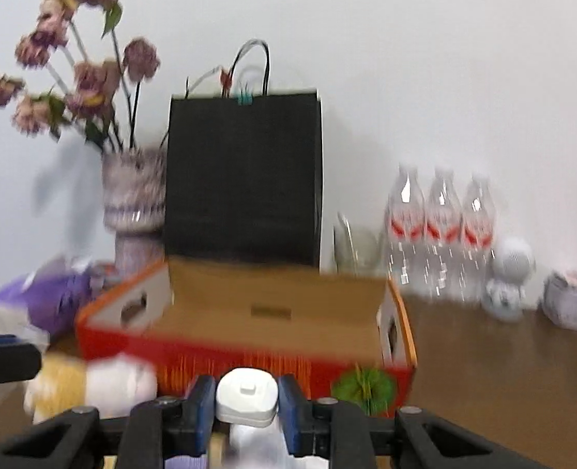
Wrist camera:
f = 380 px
Estimate how far the spot at [216, 294] lies from the spot at [270, 51] in the physical scene. (in millimeters) Reply in plain English.
The straight-line distance between the spot at [270, 51] and the spot at [216, 294] is 438 millimetres.

Estimate how far the spot at [90, 187] lies from the spot at [52, 409] in the physical scene. (in millimeters) Reply in plain English.
The straight-line distance between the spot at [52, 409] and the spot at [90, 187] is 652 millimetres.

Estimate how far the spot at [260, 145] lies from the spot at [127, 269] in the physical scene. (in millimeters) Reply in plain English.
The straight-line distance between the spot at [127, 269] and the spot at [260, 145] is 334 millimetres.

I want to know how far the spot at [270, 51] is from the camera. (in millimeters) Reply in plain English.
The spot at [270, 51] is at a depth of 642 millimetres.

